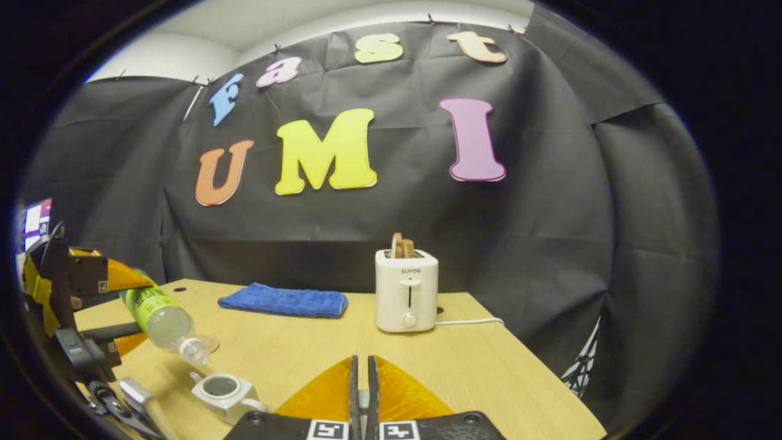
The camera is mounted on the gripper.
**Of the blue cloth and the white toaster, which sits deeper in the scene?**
the blue cloth

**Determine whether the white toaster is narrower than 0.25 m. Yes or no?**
yes

